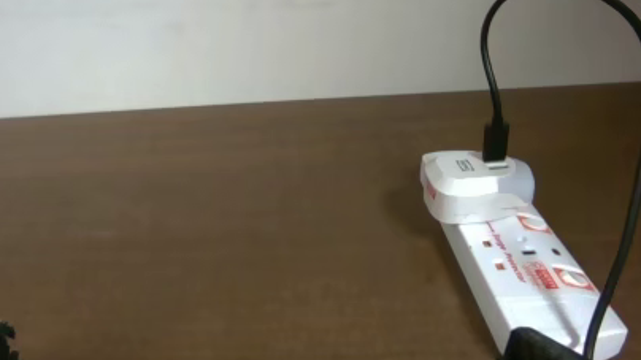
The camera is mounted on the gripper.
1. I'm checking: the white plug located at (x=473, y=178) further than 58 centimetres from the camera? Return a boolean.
false
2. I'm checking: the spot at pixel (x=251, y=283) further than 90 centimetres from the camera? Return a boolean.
false
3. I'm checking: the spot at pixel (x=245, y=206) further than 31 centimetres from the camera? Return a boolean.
true
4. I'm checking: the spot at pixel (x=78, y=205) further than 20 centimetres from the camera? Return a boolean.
true
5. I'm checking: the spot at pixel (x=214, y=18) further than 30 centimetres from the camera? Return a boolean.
true
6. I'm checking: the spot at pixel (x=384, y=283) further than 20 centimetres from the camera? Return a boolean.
true
